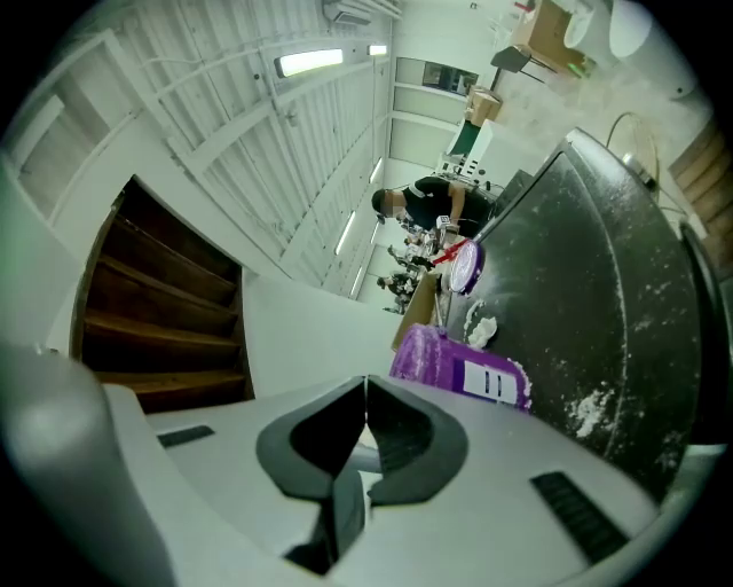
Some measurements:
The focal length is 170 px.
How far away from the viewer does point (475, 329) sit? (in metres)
0.311 metres.

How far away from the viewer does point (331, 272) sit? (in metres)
3.928 metres.

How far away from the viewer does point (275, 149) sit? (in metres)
1.440 metres.

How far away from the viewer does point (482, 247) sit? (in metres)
0.408 metres.

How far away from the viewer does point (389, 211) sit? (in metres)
1.223 metres.

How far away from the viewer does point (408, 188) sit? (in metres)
1.142 metres.

